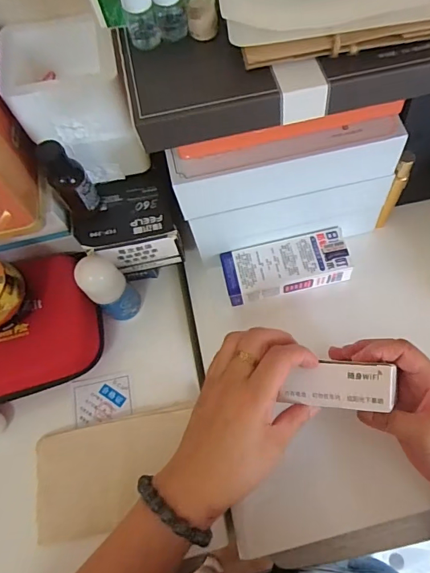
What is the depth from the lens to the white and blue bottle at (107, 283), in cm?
41.6
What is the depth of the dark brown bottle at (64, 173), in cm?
37.0
